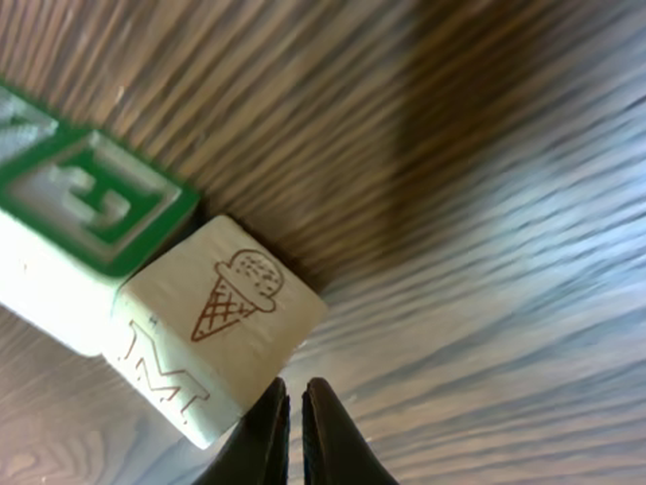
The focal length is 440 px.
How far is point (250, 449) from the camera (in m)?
0.063
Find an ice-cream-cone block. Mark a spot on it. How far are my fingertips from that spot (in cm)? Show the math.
Where the fingertips would meet: pixel (291, 401), depth ≈ 9.5 cm
Ice-cream-cone block: pixel (217, 314), depth ≈ 8.3 cm
Ahead = object depth − fingertip depth = 8.3 − 9.5 = -1.2 cm
Right of the fingertips ≈ -1.4 cm
Down from the fingertips ≈ -2.1 cm
Straight-line distance = √(ahead² + right² + down²) = √((-1.2)² + (-1.4)² + (-2.1)²) = 2.8 cm
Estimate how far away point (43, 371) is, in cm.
19.6
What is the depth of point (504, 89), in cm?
6.3
